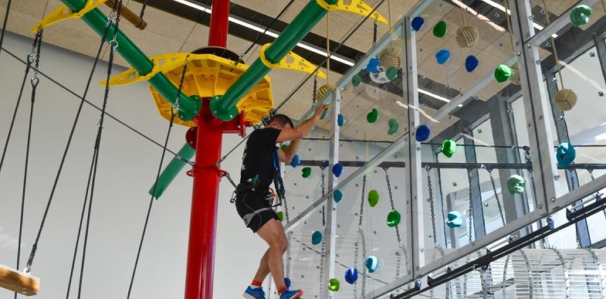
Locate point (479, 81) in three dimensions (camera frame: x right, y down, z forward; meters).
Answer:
(0.95, -0.36, 3.65)

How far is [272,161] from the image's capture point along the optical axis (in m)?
4.78

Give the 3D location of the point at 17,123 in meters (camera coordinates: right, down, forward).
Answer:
(-3.91, -0.36, 9.30)

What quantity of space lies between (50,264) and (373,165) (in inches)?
221

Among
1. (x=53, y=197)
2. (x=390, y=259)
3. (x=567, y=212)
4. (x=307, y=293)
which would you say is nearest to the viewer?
(x=567, y=212)

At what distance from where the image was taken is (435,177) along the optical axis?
3989 millimetres

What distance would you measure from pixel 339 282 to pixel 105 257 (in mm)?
5188

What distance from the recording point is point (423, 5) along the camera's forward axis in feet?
14.0

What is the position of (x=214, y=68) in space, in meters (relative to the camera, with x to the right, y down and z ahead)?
(-0.79, -0.72, 6.04)

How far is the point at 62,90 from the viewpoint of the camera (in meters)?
9.85

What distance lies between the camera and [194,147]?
6523 mm

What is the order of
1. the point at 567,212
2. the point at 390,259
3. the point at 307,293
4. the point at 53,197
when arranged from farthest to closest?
the point at 53,197 > the point at 307,293 > the point at 390,259 > the point at 567,212

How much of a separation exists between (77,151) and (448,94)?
6956 millimetres

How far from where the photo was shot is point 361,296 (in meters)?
4.49

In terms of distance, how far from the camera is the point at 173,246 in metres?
9.63

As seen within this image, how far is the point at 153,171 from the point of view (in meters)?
9.90

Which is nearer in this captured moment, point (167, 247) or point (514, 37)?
point (514, 37)

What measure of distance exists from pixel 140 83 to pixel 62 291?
139 inches

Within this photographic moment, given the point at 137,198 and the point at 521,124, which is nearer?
the point at 521,124

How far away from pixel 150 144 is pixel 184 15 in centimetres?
205

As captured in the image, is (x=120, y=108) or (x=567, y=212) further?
(x=120, y=108)

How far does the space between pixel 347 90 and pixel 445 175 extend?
1443mm

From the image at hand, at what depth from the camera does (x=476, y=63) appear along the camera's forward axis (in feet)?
12.1
